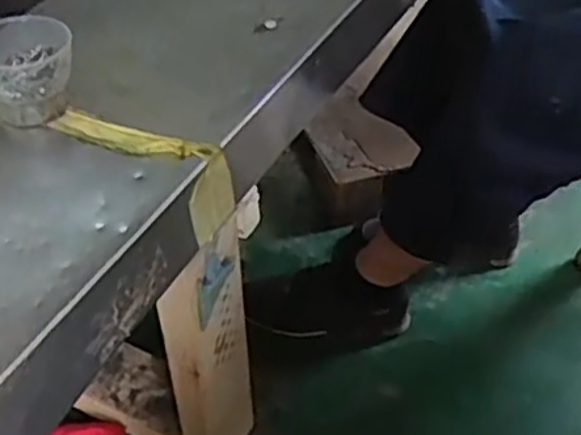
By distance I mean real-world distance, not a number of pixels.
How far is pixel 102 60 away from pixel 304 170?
0.96 metres

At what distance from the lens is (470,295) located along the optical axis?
1.30 m

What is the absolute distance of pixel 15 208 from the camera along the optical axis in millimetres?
446

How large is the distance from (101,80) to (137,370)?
0.64 metres

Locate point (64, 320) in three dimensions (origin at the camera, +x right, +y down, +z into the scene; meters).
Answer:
(-0.111, 0.051, 0.393)

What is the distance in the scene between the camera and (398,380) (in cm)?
116.8

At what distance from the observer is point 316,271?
121.6 cm

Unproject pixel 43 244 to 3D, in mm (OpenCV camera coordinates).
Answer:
(-132, 14, 426)

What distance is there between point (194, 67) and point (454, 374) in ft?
2.53

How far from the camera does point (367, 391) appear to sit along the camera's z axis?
1.15 meters

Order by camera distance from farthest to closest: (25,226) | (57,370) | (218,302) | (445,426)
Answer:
1. (445,426)
2. (218,302)
3. (25,226)
4. (57,370)

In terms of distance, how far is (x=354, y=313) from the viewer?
1.19 metres

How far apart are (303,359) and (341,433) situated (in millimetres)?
129

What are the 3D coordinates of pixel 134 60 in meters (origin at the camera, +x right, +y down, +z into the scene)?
(-0.110, -0.110, 0.557)

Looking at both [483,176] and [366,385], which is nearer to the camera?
[483,176]

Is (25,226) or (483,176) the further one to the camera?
(483,176)

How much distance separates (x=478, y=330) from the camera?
1263 mm

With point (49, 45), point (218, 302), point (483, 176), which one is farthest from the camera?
point (483, 176)

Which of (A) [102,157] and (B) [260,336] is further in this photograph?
(B) [260,336]

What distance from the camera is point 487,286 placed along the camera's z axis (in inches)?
51.76

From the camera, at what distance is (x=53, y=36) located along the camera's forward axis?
502mm

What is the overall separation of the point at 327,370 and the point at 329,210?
324 millimetres

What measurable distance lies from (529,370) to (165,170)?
874 mm
